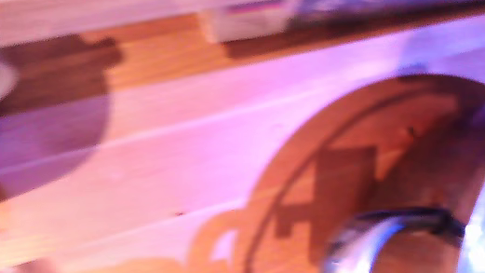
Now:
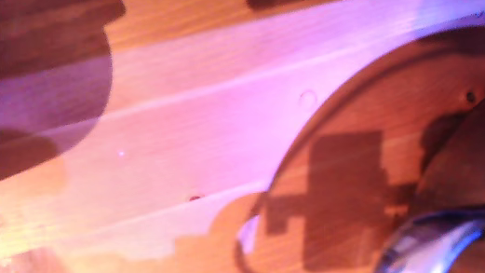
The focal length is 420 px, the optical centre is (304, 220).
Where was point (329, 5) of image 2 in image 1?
[294, 56]
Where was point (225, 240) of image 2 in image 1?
[205, 251]
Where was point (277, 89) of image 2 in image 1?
[251, 124]
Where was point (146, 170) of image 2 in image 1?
[137, 190]
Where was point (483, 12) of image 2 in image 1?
[420, 64]
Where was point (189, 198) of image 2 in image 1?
[174, 215]
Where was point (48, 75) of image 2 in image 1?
[55, 109]
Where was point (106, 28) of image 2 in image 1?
[107, 71]
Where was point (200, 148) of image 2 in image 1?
[185, 172]
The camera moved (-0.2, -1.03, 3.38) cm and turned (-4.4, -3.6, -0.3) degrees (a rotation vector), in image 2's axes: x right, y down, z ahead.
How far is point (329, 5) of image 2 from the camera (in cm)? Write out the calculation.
In image 1: (294, 56)
Lens distortion: small
Without the rotation = (294, 56) rotated by (4.4, 3.6, 0.3) degrees = (321, 18)
Parallax in y = 18 - 5 = 13 px
Pixels from centre = 18 - 220 = -202 px
Depth = (focal length * move down - pixels from centre * move ahead) / parallax = (420 * (-1.03) - (-202) * 3.38) / 13 = (-432.6 - (-682.76)) / 13 = 250.16 / 13 = 19.2 cm
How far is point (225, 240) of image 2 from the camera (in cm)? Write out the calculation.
In image 1: (205, 251)
Lens distortion: small
Without the rotation = (205, 251) rotated by (4.4, 3.6, 0.3) degrees = (233, 218)
Parallax in y = 218 - 240 = -22 px
Pixels from centre = 218 - 220 = -2 px
Depth = (focal length * move down - pixels from centre * move ahead) / parallax = (420 * (-1.03) - (-2) * 3.38) / (-22) = (-432.6 - (-6.76)) / (-22) = -425.84 / (-22) = 19.4 cm
